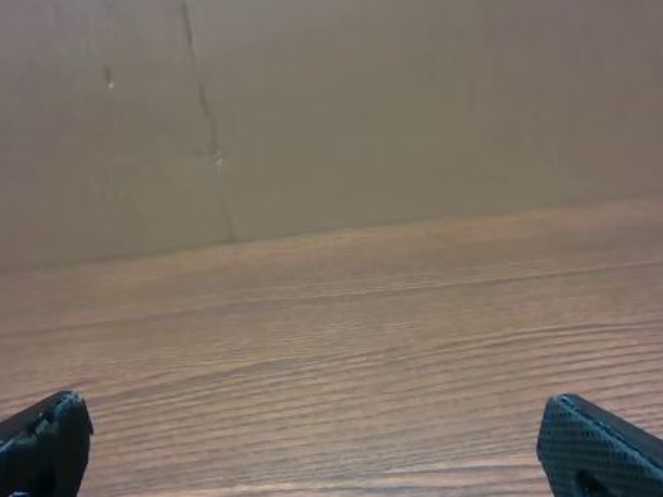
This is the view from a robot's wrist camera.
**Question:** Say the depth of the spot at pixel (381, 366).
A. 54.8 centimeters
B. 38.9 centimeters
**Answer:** B. 38.9 centimeters

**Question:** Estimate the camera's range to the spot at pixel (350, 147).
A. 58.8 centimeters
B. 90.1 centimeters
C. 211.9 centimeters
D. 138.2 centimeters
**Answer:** A. 58.8 centimeters

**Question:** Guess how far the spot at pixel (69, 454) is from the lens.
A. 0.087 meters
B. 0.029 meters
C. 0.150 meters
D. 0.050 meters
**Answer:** A. 0.087 meters

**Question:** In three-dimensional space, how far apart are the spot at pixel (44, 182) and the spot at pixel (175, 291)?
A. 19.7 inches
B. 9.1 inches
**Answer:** B. 9.1 inches

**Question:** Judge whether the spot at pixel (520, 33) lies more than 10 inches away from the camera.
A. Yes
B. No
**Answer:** A. Yes

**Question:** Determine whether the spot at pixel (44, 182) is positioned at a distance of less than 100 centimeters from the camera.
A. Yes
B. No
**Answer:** A. Yes

